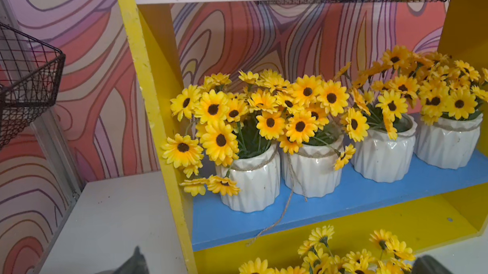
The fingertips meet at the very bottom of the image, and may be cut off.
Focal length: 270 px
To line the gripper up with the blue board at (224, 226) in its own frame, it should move 7 centimeters to the left and 18 centimeters down.
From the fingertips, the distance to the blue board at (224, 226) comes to 27 centimeters.
